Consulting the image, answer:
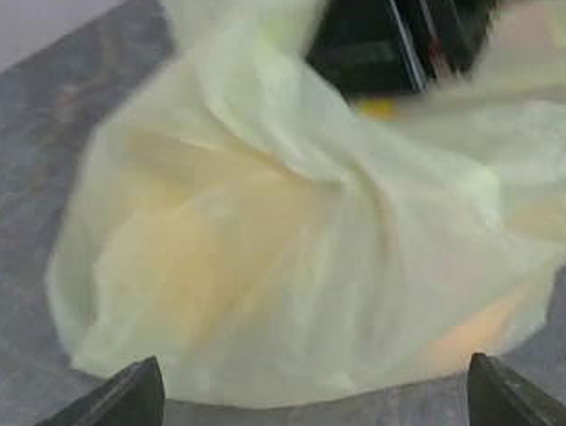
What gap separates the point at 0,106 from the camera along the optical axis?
550 millimetres

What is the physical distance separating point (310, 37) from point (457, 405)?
0.27 meters

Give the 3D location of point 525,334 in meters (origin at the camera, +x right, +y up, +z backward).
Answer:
(0.170, -0.085, -0.487)

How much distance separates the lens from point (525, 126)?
1.105 ft

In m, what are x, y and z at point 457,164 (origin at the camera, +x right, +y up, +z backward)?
(0.081, 0.022, -0.328)

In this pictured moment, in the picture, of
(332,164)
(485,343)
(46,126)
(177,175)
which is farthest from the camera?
(46,126)

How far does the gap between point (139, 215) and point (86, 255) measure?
0.188 feet

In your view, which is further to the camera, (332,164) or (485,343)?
(485,343)

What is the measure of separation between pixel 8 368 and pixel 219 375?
145mm

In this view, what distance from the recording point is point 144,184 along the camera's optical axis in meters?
0.39

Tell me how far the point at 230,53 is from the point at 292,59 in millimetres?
29

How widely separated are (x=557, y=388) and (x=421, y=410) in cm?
10.4

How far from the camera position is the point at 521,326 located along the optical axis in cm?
47.1

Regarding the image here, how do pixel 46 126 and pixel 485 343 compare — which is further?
pixel 46 126

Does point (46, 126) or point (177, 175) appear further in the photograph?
point (46, 126)

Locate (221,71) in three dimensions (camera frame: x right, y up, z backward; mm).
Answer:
(-28, 65, -341)

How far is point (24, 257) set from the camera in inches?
19.44

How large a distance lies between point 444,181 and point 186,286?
6.23 inches

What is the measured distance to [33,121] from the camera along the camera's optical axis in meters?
0.55

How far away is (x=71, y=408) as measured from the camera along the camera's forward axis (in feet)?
0.37

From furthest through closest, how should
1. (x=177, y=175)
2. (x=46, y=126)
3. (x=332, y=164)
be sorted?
1. (x=46, y=126)
2. (x=177, y=175)
3. (x=332, y=164)

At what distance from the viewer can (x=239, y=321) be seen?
0.40m

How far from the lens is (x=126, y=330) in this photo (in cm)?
41.1
